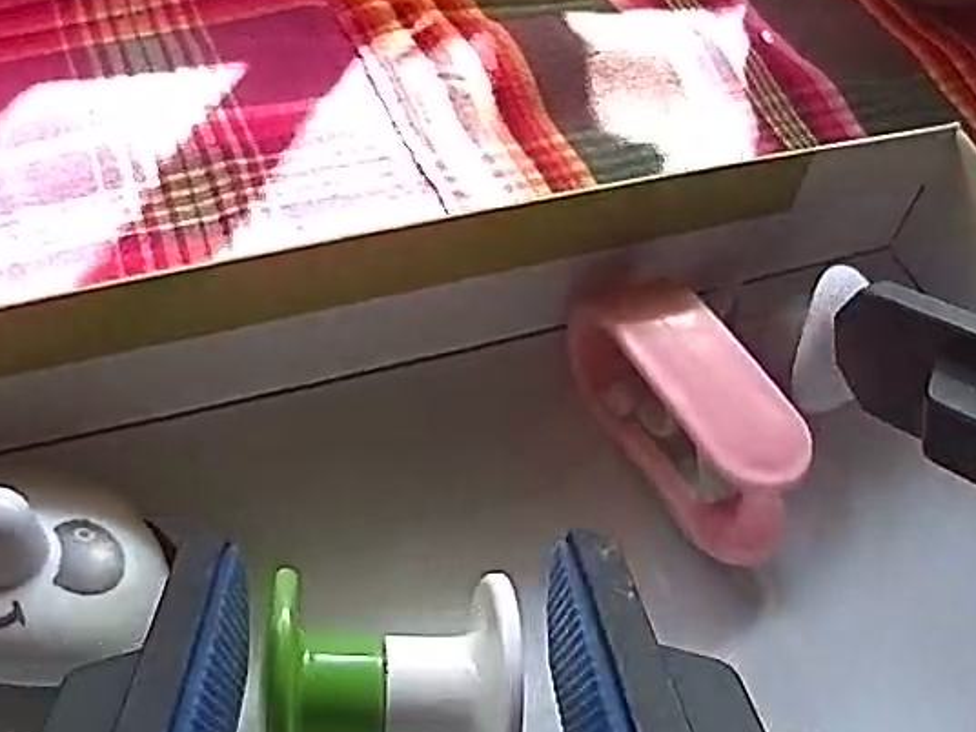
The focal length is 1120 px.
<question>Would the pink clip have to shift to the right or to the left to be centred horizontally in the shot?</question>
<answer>left</answer>
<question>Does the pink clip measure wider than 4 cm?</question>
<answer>no</answer>
